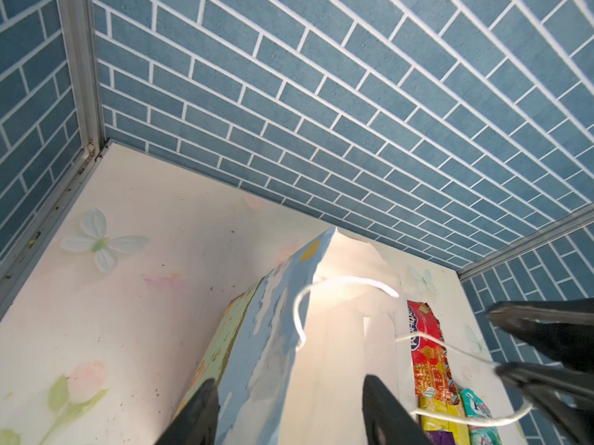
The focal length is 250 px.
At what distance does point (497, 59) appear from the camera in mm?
435

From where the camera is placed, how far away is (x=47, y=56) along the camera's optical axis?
1.215 ft

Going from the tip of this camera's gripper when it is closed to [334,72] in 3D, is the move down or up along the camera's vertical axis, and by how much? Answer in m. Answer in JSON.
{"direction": "up", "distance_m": 0.290}

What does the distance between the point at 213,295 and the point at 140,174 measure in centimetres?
28.4

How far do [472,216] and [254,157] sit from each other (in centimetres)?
64.2

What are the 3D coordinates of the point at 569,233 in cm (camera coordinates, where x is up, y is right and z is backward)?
(-3.0, 79.3, -74.6)

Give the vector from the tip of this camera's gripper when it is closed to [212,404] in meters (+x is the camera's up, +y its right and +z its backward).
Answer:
(0.003, -0.024, 0.018)

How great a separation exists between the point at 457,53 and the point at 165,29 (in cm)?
45.9

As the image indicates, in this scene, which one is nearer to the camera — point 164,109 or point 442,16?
point 442,16

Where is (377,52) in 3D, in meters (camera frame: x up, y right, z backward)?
(0.251, 0.127, -0.415)

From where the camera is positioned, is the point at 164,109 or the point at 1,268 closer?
the point at 1,268

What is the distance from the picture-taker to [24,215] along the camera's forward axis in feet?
1.231

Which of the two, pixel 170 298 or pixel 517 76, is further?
pixel 517 76

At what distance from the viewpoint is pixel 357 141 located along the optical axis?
0.542 metres

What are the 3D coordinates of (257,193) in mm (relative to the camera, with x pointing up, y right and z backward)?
(68, -102, -641)

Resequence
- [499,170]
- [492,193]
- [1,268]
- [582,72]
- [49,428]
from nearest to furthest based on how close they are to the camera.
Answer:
[49,428] → [1,268] → [582,72] → [499,170] → [492,193]

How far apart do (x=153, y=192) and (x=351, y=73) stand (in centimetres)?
42.5

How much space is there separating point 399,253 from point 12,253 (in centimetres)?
89.0

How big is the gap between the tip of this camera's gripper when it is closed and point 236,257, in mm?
436

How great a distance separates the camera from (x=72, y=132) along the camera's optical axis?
46.1cm

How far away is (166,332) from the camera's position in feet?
1.237

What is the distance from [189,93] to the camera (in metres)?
0.459

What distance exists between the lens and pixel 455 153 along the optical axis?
579 millimetres

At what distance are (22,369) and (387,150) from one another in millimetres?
677

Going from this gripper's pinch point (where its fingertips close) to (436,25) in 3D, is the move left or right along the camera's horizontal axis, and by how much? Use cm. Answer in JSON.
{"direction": "right", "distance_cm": 20.7}

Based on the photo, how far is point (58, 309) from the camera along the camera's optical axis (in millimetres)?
330

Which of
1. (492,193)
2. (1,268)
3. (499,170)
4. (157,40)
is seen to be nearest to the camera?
(1,268)
